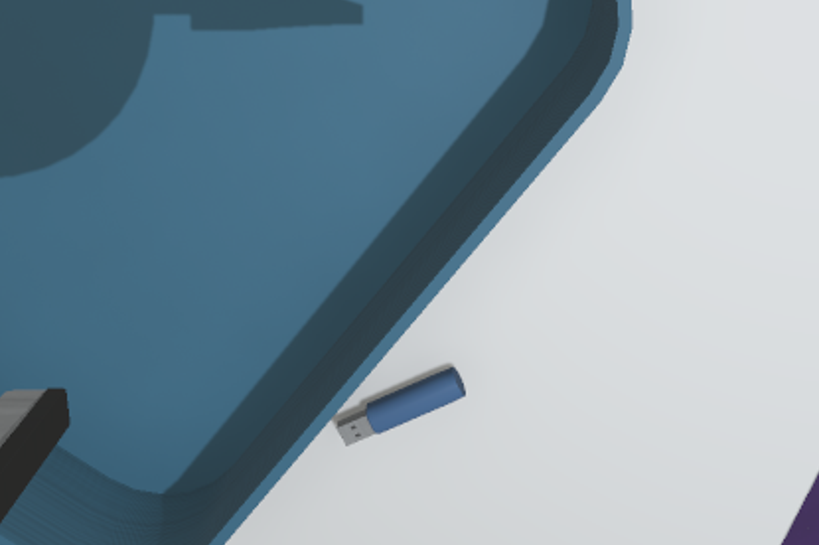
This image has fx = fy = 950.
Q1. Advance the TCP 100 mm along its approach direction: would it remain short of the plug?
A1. yes

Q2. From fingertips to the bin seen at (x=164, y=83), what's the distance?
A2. ~233 mm

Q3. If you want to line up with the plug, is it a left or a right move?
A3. left

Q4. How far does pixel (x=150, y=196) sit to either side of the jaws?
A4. left: 103 mm

